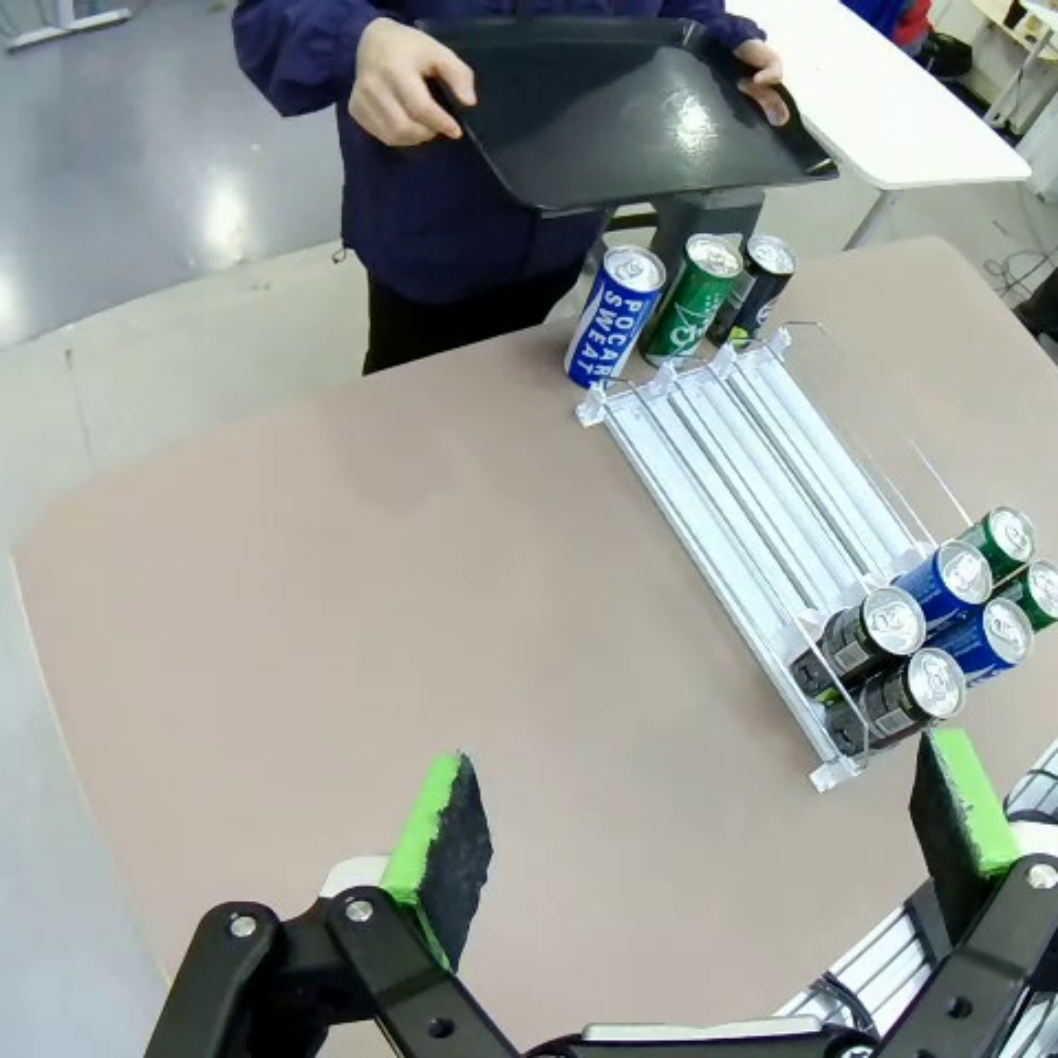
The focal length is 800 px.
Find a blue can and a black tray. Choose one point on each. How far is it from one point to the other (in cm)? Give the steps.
Blue can: pixel (627, 292), depth ≈ 60.7 cm
Black tray: pixel (602, 111), depth ≈ 68.6 cm
Difference across the image ≈ 21.5 cm
Depth difference = 68.6 − 60.7 = 7.9 cm
Straight-line distance = √(difference across the image² + depth difference²) = √(21.5² + 7.9²) = 22.9 cm
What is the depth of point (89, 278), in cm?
151.9
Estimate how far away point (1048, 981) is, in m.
0.087
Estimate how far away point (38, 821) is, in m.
1.028
